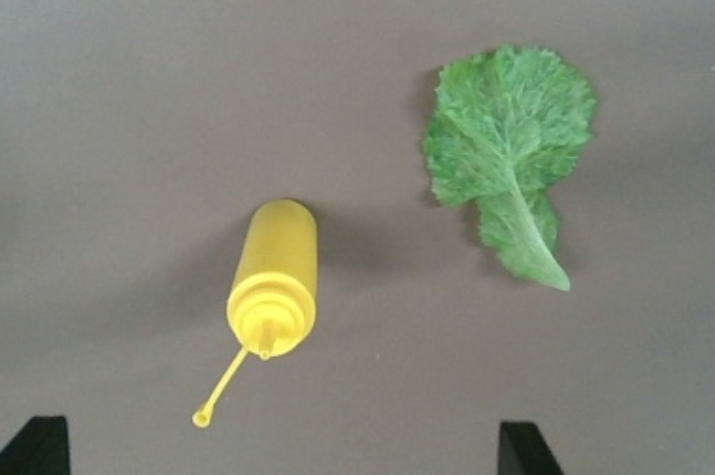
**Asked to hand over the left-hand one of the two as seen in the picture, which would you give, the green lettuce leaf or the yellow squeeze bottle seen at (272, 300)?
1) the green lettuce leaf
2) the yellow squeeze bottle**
2

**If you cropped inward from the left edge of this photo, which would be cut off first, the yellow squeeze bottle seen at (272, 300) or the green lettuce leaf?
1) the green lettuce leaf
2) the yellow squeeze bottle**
2

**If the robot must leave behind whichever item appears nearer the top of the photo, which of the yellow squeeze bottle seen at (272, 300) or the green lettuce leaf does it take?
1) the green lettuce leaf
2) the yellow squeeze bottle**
2

